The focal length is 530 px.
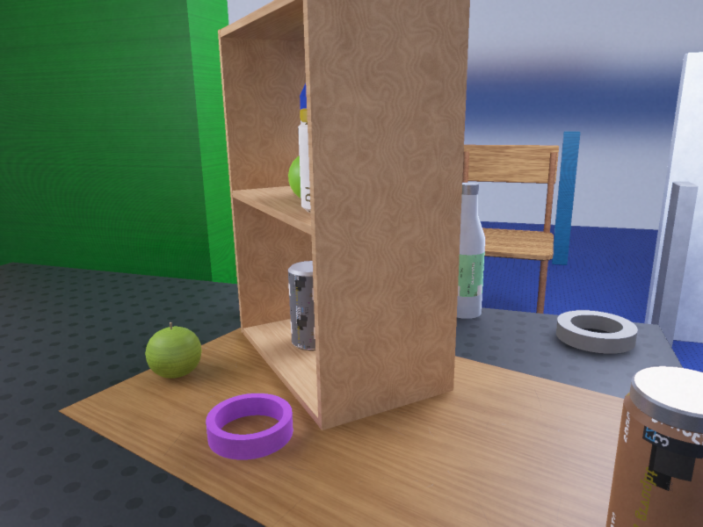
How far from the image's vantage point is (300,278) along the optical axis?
0.755 meters

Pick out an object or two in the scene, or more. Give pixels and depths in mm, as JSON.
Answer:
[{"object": "bottle", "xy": [470, 255], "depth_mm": 897}]

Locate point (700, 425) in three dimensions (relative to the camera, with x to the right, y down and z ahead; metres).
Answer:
(0.232, 0.108, 0.354)

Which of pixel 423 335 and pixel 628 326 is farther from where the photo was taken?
pixel 628 326

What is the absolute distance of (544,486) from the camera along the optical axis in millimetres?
513

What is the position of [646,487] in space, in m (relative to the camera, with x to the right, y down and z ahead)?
(0.212, 0.161, 0.382)

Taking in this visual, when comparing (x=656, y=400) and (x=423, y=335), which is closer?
(x=656, y=400)

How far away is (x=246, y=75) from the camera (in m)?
0.781

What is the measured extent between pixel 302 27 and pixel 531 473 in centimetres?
58.3

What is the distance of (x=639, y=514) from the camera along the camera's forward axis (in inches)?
15.36

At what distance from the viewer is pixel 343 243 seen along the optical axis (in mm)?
562

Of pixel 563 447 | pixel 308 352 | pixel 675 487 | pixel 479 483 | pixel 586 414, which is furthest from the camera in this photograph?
pixel 308 352

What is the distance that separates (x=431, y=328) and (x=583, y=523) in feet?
0.843

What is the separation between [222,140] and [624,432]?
126.1 cm

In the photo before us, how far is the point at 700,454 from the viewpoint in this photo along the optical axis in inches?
14.01

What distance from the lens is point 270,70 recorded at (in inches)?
31.30

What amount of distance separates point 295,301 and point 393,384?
205 millimetres

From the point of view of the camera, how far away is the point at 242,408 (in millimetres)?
635
